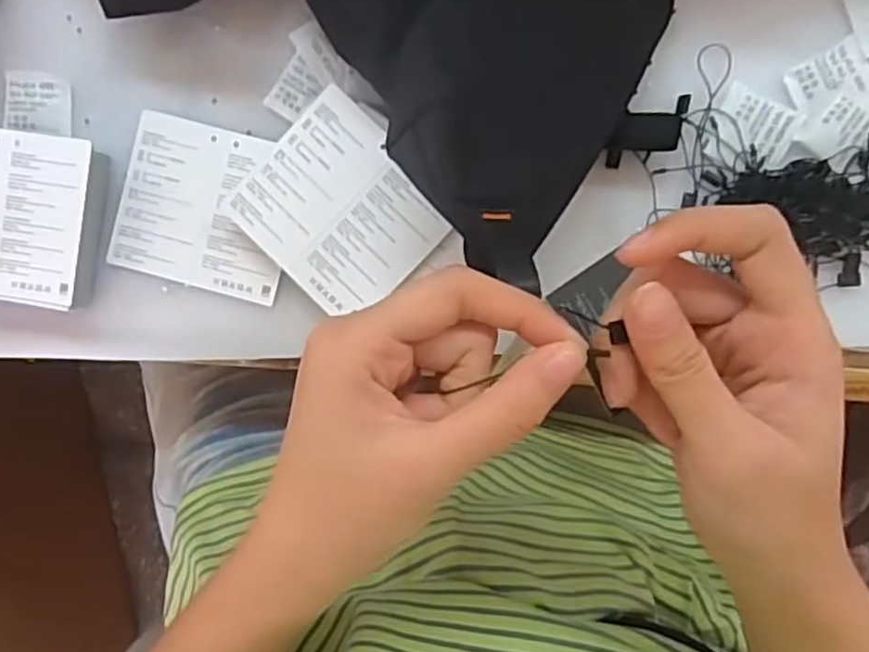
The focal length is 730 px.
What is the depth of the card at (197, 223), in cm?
41.1
